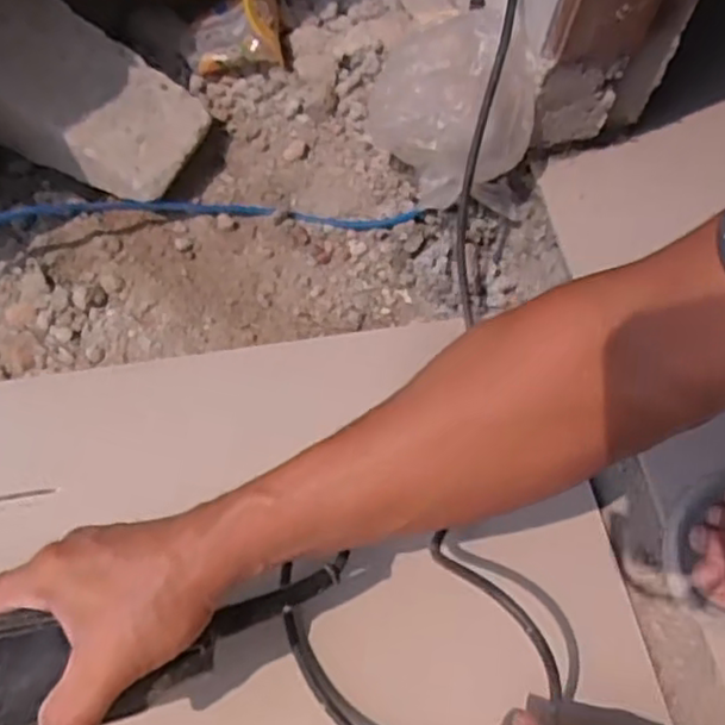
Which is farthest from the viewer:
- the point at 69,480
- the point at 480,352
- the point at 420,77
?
the point at 420,77

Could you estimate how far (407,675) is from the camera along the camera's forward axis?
495mm

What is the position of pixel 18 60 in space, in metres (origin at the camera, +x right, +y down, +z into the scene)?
(-0.256, -0.225, 0.589)

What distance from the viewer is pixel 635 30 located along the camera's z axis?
0.543m

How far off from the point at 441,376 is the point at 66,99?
0.412 metres

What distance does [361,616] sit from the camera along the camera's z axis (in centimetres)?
49.9

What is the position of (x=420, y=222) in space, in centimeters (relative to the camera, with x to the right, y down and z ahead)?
(4.8, -11.6, 65.3)

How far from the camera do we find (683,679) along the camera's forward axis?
51.3 centimetres

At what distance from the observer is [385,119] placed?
1.958ft

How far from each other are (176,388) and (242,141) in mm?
249

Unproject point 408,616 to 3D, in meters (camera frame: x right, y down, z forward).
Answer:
(0.030, 0.162, 0.504)

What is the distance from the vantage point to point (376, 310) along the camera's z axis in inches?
25.19

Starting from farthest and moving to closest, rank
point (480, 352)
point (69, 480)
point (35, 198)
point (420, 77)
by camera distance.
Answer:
1. point (35, 198)
2. point (420, 77)
3. point (69, 480)
4. point (480, 352)

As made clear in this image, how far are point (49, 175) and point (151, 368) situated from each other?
8.72 inches

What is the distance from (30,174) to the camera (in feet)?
2.171

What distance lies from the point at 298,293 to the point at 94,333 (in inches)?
6.21

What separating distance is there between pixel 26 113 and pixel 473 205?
1.161ft

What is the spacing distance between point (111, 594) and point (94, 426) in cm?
19.2

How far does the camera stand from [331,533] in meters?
0.358

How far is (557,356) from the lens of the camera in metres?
0.323

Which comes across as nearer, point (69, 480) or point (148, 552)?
point (148, 552)

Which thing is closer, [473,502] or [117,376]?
[473,502]
